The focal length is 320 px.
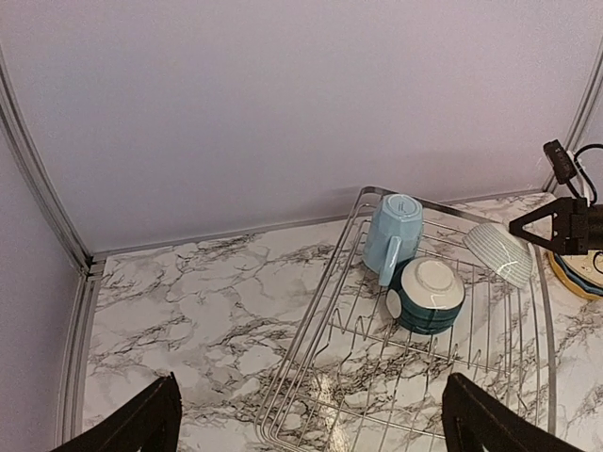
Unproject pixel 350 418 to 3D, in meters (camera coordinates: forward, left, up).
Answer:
(0.347, -0.054, -0.231)

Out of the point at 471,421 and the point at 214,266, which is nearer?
the point at 471,421

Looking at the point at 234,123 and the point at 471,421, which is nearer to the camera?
the point at 471,421

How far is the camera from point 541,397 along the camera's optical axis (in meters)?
0.340

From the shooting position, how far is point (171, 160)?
1.539 ft

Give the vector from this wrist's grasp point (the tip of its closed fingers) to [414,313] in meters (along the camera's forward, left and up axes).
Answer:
(0.295, -0.137, -0.052)

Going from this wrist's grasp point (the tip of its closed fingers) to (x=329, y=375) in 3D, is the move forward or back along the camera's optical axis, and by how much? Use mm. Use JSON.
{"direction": "forward", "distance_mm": 297}

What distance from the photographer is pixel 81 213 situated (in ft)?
1.582

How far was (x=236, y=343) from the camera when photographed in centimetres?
42.1

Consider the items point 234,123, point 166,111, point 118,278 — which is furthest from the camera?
point 118,278

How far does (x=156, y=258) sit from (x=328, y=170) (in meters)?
0.346

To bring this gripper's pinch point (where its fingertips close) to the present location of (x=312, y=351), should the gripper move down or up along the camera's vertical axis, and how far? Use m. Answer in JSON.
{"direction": "down", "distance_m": 0.110}

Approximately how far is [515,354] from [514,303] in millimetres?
103

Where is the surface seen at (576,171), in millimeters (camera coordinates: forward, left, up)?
(283, -323, 73)

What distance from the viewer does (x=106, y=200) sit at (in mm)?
481

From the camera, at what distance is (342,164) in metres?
0.554

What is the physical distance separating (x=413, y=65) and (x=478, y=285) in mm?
388

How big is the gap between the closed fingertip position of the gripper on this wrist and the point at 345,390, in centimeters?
32.3

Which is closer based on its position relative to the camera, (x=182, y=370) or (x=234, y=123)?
(x=182, y=370)

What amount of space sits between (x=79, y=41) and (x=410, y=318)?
58.8 centimetres

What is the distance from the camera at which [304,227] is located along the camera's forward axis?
23.33 inches

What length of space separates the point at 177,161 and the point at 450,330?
0.502m

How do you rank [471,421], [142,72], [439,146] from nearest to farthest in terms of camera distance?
[471,421]
[142,72]
[439,146]

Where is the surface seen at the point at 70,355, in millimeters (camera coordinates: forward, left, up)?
(396, 391, -203)

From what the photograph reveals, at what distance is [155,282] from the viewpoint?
489mm

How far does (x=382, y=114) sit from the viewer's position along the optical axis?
0.502m

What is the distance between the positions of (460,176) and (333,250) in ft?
1.127
